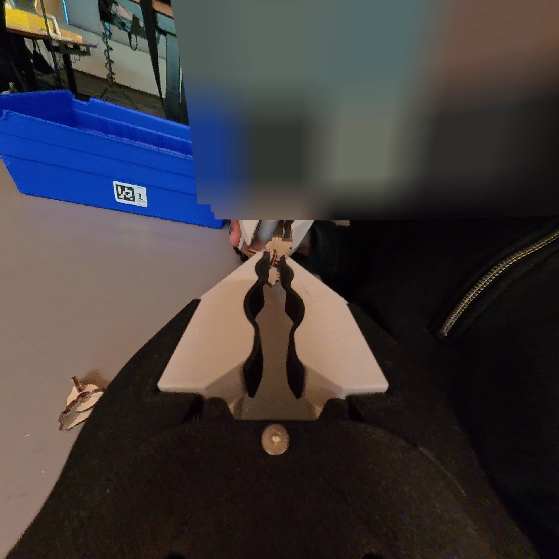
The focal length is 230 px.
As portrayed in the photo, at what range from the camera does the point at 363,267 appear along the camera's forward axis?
0.325 m

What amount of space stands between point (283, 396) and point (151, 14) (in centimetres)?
161.5

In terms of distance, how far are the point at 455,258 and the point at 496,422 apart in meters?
0.115

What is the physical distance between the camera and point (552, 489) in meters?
0.118

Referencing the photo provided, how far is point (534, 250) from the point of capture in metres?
0.148

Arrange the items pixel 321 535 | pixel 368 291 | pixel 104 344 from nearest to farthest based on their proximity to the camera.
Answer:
1. pixel 321 535
2. pixel 104 344
3. pixel 368 291

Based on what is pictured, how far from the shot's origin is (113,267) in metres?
0.263

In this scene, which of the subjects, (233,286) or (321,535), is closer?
(321,535)

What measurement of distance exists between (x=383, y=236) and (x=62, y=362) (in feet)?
1.110

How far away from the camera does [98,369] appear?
0.180 metres

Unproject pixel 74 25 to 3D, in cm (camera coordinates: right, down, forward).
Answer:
(-357.0, -442.6, 408.2)

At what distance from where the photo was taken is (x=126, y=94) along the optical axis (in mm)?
4046

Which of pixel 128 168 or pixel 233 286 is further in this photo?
pixel 128 168

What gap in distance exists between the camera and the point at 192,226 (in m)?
0.378

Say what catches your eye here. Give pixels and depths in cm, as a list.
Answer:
- blue bin (90, 157): 29.3 cm
- grey table (106, 287): 24.0 cm

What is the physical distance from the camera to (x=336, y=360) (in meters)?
0.072

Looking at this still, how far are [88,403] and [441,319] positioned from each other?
25.9 centimetres

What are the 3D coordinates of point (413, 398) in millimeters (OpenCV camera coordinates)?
(36, 31, 62)
